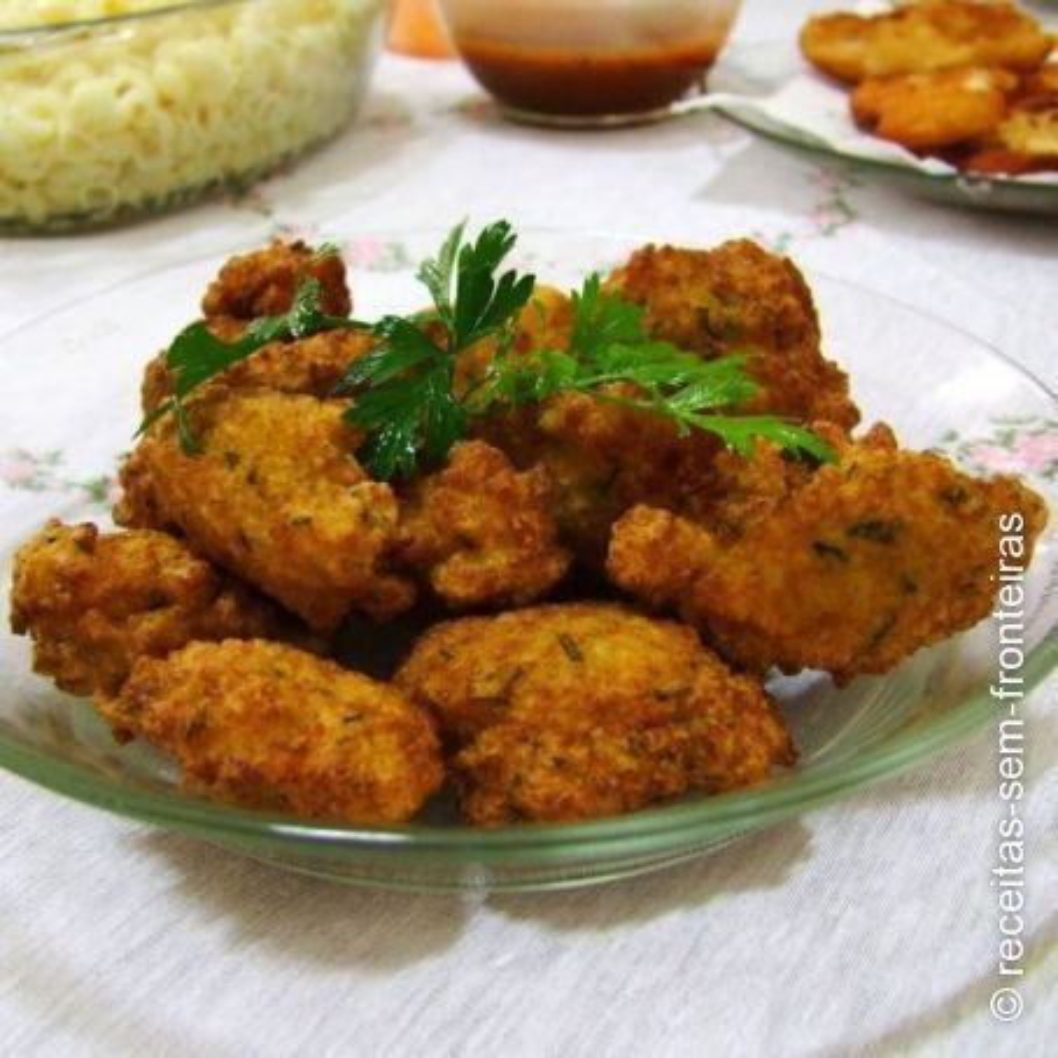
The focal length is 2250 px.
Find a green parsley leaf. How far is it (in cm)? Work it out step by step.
Position in the image: (642, 369)
Edges: (502, 355), (833, 453)
Span in pixels = √((833 - 502)² + (453 - 355)²) = 345 px
Actual span ≈ 6.4 cm
Depth = focal length × actual span / span in pixels = 2250 × 6.4 / 345 = 41.7 cm
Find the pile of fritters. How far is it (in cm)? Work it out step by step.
Position in the image: (502, 569)
Edges: (12, 618), (1040, 513)
Span in pixels = √((1040 - 12)² + (618 - 513)²) = 1033 px
Actual span ≈ 18.3 cm
Depth = focal length × actual span / span in pixels = 2250 × 18.3 / 1033 = 39.9 cm
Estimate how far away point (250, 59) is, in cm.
66.2
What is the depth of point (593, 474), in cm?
42.5
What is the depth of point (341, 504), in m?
0.40
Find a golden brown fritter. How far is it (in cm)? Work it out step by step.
Position in the image: (837, 562)
Edges: (628, 590), (1042, 525)
Span in pixels = √((1042 - 628)² + (590 - 525)²) = 419 px
Actual span ≈ 7.3 cm
Depth = focal length × actual span / span in pixels = 2250 × 7.3 / 419 = 39.2 cm
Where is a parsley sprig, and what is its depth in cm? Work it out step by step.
Position in the image: (513, 376)
Edges: (173, 343), (830, 450)
Span in pixels = √((830 - 173)² + (450 - 343)²) = 666 px
Actual span ≈ 12.4 cm
Depth = focal length × actual span / span in pixels = 2250 × 12.4 / 666 = 41.9 cm
